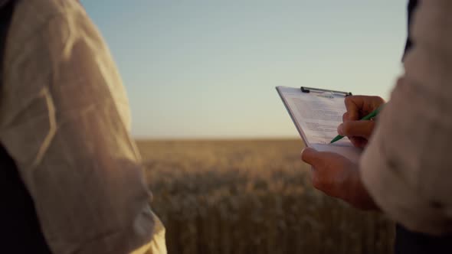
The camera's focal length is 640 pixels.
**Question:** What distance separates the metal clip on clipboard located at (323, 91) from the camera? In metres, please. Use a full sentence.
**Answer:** The z-distance from the camera to the metal clip on clipboard located at (323, 91) is 1.607 m.

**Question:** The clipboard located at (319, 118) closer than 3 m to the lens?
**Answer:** yes

